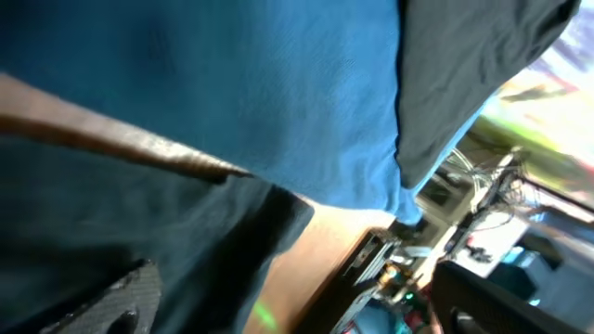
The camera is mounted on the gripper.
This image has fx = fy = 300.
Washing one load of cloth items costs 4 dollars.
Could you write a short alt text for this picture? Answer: Dark and blue pieces of fabric lie on a light brown surface, with a cluttered, blurry background to the right.
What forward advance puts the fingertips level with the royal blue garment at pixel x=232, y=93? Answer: 0.5 inches
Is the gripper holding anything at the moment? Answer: Nothing that can be seen
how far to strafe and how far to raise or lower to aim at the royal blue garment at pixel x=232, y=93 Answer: 0.7 inches to the left; 2.1 inches up
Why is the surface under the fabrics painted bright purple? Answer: It isn't purple; the surface under the fabrics is a light brown or tan colour.
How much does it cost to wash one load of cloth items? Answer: Washing one load costs 4 dollars.
